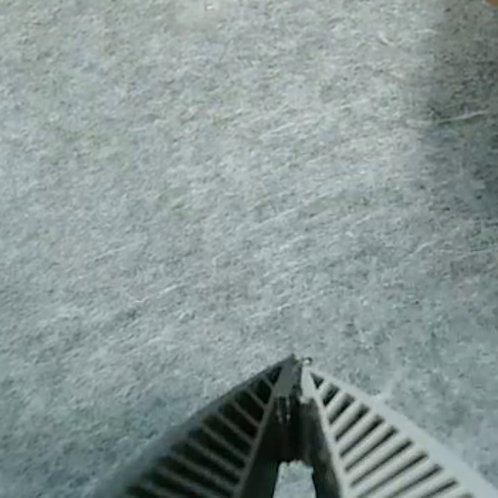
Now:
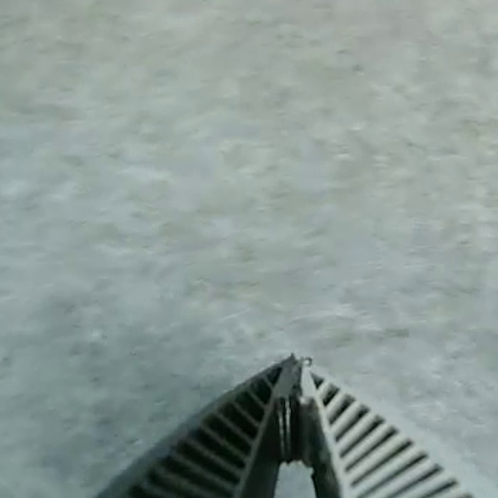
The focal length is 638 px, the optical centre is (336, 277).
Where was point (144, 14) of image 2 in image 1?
out of view
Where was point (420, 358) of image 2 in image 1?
[152, 334]
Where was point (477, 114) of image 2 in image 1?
[173, 73]
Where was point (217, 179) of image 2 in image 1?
out of view
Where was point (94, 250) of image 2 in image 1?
out of view
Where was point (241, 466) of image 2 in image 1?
on the gripper
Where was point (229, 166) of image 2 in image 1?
out of view
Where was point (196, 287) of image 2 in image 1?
out of view
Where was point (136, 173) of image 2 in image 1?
out of view
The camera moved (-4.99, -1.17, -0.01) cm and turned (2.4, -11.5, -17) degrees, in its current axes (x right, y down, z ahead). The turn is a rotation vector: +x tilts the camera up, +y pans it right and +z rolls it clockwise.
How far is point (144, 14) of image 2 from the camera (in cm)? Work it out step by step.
Match in image 1: out of view, so can't triangulate
Estimated depth: about 37.9 cm
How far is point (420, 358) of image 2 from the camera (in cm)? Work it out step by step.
Match in image 1: (152, 334)
Lens distortion: small
Corrected for the turn = (152, 334) rotated by (-2.4, 11.5, 17) degrees = (271, 322)
Shift in x = 271 - 420 = -149 px
Pixels from centre = 271 - 336 = -65 px
Depth = (focal length * move right - pixels from centre * move ahead) / shift = (638 * (-4.99) - (-65) * (-0.01)) / (-149) = (-3183.62 - 0.65) / (-149) = -3184.27 / (-149) = 21.4 cm
